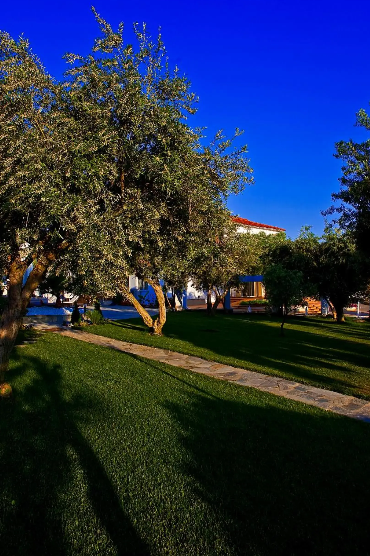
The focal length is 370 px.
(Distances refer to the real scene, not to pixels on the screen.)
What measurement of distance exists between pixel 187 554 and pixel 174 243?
546 centimetres

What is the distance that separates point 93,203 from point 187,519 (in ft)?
13.8

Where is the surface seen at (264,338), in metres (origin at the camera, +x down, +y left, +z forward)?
(2.56, -3.38, 15.68)

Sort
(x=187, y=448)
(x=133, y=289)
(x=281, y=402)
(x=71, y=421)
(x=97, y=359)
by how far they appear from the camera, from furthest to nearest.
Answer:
1. (x=133, y=289)
2. (x=97, y=359)
3. (x=281, y=402)
4. (x=71, y=421)
5. (x=187, y=448)

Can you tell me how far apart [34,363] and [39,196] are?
5490 millimetres

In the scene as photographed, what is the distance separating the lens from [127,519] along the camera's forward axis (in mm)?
3141

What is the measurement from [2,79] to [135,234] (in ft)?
10.3

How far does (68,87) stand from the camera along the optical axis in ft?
20.9

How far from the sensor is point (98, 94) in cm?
611

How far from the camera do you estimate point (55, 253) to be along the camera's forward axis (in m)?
6.51

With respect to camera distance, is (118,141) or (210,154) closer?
(118,141)

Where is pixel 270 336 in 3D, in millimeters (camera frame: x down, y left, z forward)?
(2586, -3794, 16296)

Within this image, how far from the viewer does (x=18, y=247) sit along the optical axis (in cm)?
641

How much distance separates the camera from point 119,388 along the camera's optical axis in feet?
23.9

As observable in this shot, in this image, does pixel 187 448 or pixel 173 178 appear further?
pixel 173 178

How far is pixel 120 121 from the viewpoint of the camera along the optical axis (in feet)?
20.4

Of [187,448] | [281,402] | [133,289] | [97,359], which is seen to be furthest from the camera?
[133,289]

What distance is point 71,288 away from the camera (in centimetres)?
1414

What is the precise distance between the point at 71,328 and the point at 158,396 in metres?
11.9

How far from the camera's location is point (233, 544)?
9.33 ft

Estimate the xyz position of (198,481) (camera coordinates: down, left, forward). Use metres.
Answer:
(2.07, -0.14, 3.77)

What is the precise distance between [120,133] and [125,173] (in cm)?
66

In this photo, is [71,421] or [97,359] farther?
[97,359]
